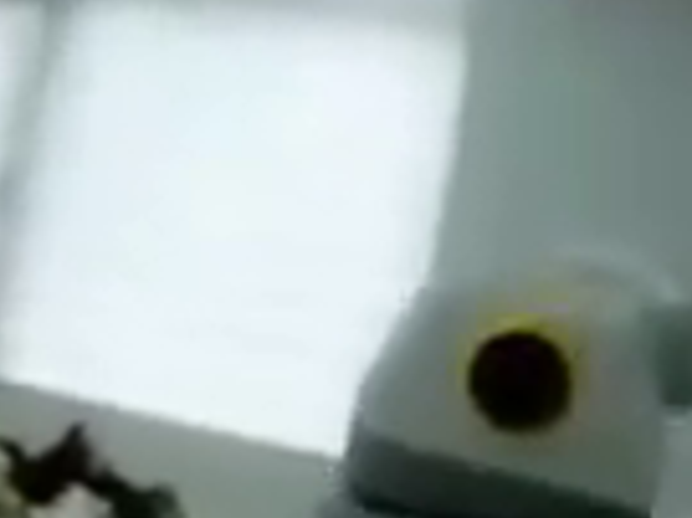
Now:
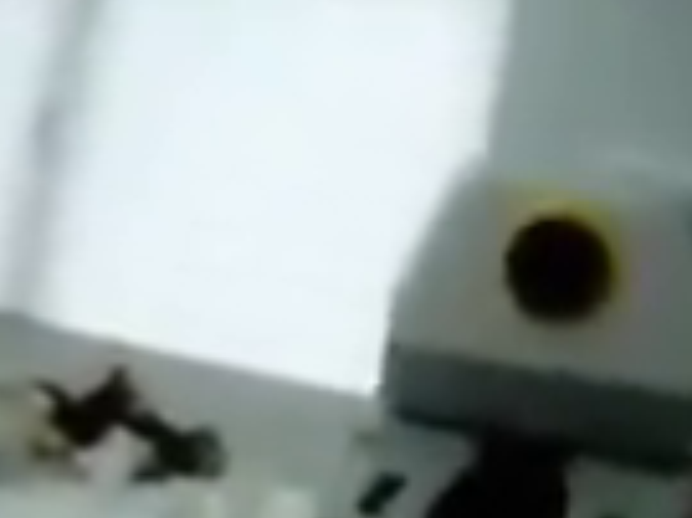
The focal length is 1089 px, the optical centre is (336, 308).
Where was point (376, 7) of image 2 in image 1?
[335, 65]
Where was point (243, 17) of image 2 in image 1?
[202, 75]
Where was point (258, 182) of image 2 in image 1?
[217, 239]
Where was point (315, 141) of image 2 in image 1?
[273, 198]
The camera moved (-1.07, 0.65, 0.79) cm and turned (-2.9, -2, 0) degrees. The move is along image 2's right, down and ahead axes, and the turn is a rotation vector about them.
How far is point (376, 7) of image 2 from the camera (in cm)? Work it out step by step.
In image 1: (335, 65)
Lens distortion: too large to triangulate
Depth by eye ≈ 259.9 cm
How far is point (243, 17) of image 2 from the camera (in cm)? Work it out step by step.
In image 1: (202, 75)
Lens distortion: too large to triangulate
Depth by eye ≈ 266.3 cm
